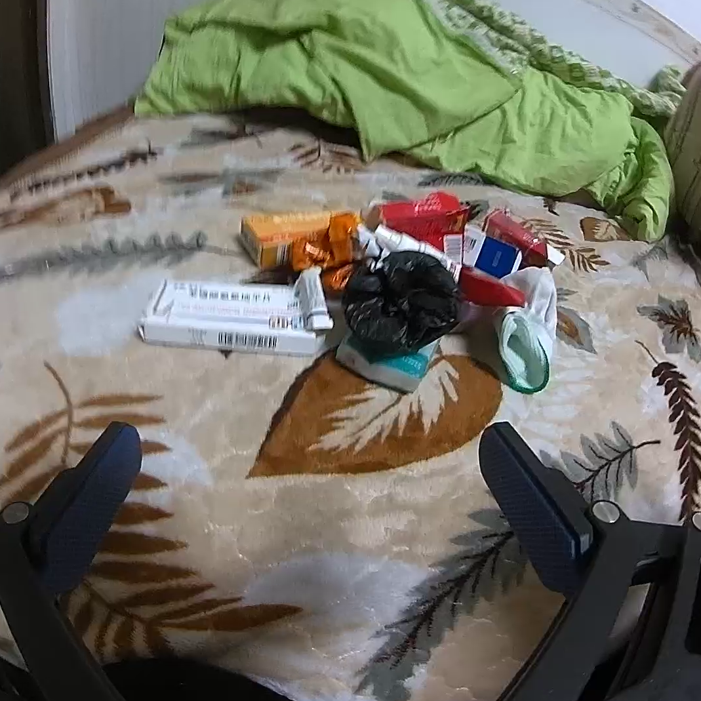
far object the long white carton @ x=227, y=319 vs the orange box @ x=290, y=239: orange box
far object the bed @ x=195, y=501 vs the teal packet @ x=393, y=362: teal packet
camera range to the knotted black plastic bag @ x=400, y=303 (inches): 9.2
